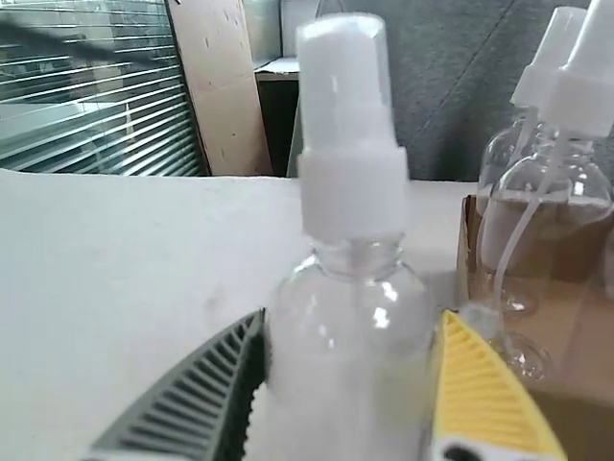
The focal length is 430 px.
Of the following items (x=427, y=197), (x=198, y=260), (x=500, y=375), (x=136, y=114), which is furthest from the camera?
(x=136, y=114)

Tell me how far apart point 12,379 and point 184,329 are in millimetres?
82

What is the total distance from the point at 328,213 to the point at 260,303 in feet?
0.573

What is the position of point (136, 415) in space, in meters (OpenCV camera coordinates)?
(-0.031, 0.033, 0.079)

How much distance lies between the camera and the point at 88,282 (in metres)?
0.285

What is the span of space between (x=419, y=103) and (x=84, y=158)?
624 mm

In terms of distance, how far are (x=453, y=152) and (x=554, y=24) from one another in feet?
0.923

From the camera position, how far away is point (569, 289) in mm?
251

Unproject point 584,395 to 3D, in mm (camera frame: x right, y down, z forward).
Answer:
(80, 47, 125)

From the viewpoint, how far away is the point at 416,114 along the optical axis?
1.523 ft

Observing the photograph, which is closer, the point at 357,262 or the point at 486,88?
the point at 357,262

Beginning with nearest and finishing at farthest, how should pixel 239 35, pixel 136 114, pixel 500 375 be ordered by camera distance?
pixel 500 375, pixel 136 114, pixel 239 35

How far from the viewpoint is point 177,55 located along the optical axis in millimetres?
1071

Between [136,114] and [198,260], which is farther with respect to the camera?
[136,114]

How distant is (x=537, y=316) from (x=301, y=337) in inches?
7.30

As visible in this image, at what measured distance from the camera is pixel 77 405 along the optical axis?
0.193 metres

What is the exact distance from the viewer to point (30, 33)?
67.4cm

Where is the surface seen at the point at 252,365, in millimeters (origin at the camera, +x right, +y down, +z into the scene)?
(-13, 31, 102)

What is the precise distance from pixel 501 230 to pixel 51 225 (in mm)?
349

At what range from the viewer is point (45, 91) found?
2.354 ft

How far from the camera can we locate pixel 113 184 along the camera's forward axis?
1.478ft

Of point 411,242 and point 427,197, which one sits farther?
point 427,197

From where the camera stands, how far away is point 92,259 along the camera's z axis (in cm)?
31.3
